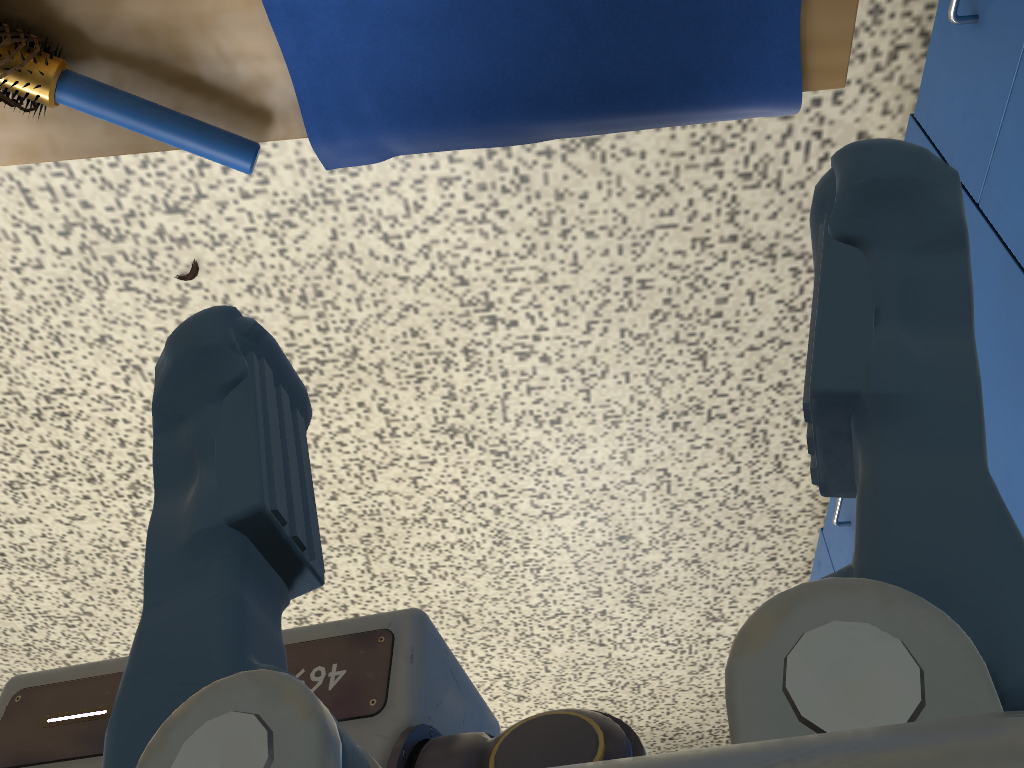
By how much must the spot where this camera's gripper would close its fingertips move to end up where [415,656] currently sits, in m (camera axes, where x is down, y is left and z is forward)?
(0.167, 0.058, 0.376)

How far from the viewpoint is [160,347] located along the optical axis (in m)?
1.771

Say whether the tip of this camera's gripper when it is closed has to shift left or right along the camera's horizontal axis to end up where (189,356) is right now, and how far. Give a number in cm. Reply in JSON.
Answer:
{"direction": "left", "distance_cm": 4.5}

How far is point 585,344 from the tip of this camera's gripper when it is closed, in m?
1.641

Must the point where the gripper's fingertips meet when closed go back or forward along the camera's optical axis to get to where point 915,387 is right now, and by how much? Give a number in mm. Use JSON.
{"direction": "back", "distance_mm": 42}

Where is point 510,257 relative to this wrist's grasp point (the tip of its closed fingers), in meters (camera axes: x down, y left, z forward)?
(-0.219, 0.006, 1.494)

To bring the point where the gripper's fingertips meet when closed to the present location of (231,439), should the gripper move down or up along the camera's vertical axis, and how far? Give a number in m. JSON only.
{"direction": "down", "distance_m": 0.020}

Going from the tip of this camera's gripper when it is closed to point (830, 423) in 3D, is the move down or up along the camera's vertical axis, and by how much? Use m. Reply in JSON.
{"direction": "down", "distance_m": 0.017}

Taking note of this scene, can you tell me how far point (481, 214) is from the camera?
1.555 m

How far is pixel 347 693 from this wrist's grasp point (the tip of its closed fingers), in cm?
42.2

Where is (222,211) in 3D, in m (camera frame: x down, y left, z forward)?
(-0.304, 0.510, 1.555)

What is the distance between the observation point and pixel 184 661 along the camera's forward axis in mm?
84

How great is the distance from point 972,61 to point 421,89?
2.850 feet

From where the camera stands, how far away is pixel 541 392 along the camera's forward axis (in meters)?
1.846

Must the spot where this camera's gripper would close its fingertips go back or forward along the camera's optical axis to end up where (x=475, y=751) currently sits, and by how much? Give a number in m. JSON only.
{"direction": "forward", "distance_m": 0.319}

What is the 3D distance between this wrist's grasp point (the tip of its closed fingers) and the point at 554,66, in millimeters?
469

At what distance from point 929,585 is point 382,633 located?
0.475 meters

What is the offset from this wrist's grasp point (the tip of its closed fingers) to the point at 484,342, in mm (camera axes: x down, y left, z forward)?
(-70, 58, 1632)

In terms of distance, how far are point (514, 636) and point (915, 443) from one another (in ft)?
8.246

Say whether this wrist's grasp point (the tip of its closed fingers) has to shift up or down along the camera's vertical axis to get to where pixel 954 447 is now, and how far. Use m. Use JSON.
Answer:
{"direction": "down", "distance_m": 0.018}
